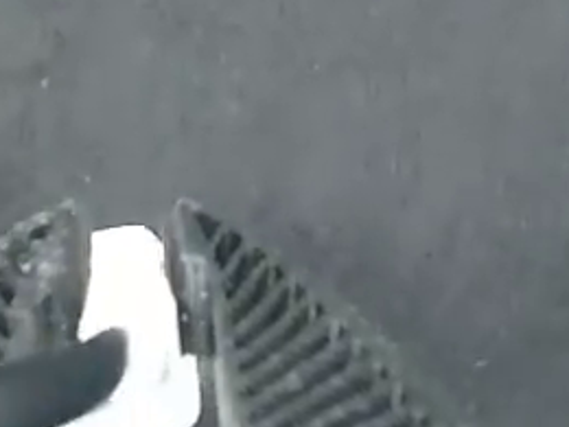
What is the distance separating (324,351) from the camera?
0.104 metres

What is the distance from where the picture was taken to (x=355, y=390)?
0.324 feet

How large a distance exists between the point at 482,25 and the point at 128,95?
68 mm

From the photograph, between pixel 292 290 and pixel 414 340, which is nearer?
pixel 292 290

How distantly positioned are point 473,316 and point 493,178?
25 millimetres

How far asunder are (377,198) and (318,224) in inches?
0.47

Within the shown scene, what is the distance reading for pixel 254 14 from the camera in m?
0.171

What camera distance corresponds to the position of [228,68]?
169mm

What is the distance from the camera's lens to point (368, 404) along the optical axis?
97 mm

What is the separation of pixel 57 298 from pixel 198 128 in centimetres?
5.9

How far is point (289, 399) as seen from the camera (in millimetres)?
98

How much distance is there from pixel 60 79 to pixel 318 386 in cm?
8.3

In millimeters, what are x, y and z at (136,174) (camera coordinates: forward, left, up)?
(163, 25, 7)

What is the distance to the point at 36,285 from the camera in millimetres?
113

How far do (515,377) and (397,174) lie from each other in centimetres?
4.1

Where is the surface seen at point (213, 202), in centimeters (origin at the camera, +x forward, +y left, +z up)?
(16.7, 1.2, 0.2)

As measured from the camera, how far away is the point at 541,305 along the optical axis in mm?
183

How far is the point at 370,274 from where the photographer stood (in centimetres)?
17.4

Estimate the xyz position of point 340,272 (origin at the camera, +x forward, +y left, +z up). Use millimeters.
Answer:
(173, -10, -10)

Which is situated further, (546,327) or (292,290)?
(546,327)
